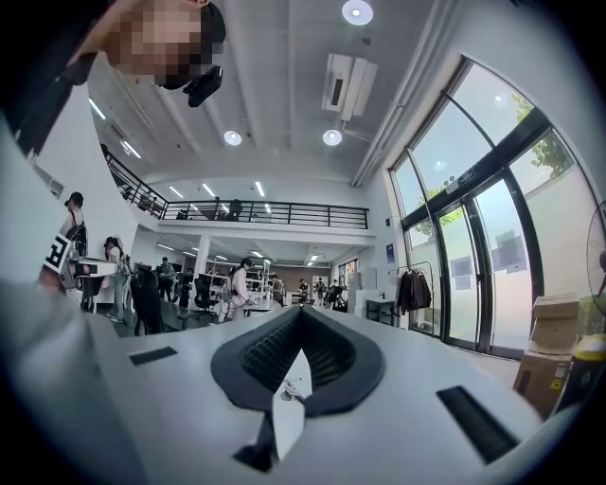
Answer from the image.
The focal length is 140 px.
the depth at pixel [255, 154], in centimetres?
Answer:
517.0 centimetres
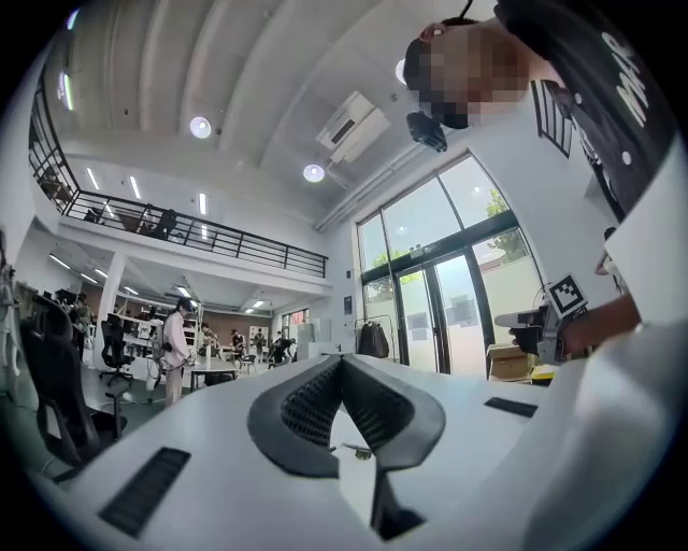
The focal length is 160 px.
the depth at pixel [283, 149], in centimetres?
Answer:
383.8 centimetres
